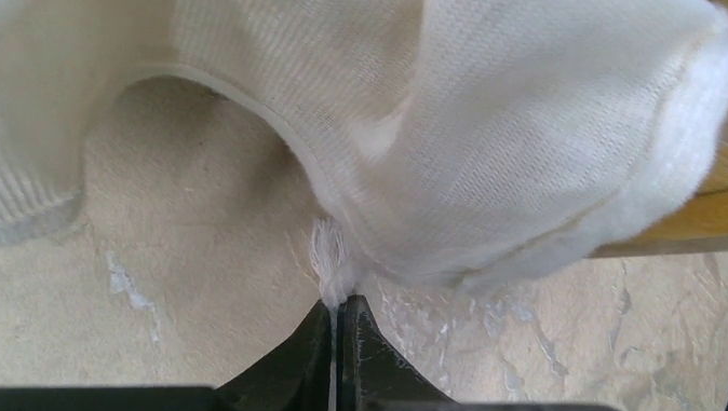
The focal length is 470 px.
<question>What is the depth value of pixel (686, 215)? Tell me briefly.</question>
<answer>Looking through the camera, pixel (686, 215) is about 0.100 m away.</answer>
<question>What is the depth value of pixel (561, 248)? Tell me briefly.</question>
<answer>Looking through the camera, pixel (561, 248) is about 0.082 m away.</answer>
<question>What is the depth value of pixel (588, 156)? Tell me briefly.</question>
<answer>Looking through the camera, pixel (588, 156) is about 0.070 m away.</answer>
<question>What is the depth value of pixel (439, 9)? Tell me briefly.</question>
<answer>Looking through the camera, pixel (439, 9) is about 0.059 m away.</answer>
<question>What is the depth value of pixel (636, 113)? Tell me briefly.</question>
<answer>Looking through the camera, pixel (636, 113) is about 0.069 m away.</answer>
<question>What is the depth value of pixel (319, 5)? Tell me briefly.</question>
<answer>Looking through the camera, pixel (319, 5) is about 0.067 m away.</answer>
